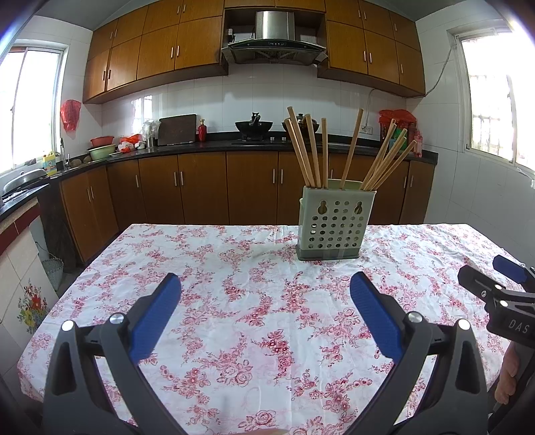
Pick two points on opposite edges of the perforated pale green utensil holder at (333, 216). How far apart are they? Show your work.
Real size ≈ 15.1 cm
Opposite edges: (333, 259), (339, 179)
Size in pixels = √((339 - 333)² + (259 - 179)²) = 80 px
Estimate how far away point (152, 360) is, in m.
0.168
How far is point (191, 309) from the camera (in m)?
0.253
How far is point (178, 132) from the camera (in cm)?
173.4
